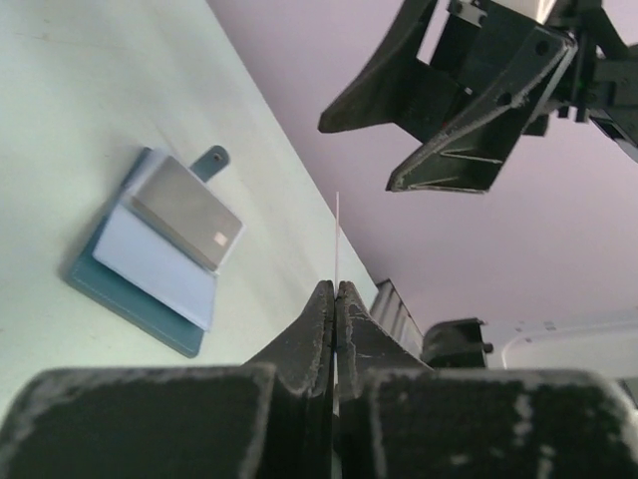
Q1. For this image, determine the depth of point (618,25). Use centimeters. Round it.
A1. 56 cm

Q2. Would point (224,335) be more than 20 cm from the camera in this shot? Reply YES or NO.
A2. YES

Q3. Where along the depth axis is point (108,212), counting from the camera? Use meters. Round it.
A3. 0.31 m

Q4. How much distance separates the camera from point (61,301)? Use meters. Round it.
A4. 0.25 m

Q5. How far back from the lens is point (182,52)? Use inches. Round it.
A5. 21 in

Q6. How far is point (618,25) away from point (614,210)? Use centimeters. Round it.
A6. 26 cm

